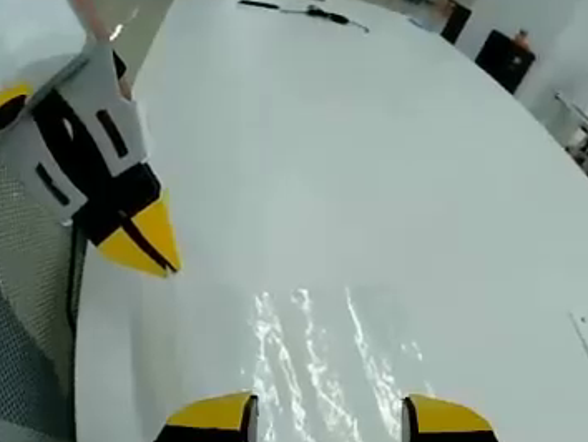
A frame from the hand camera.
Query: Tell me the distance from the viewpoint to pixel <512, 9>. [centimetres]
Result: 167.4 centimetres.
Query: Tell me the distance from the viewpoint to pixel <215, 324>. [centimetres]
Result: 25.9 centimetres.
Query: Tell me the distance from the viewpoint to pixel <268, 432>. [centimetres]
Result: 21.2 centimetres.
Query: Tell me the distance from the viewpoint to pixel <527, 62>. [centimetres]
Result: 167.8 centimetres.
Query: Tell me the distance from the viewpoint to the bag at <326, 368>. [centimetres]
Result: 25.6 centimetres.
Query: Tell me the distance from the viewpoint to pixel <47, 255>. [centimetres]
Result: 23.9 centimetres.
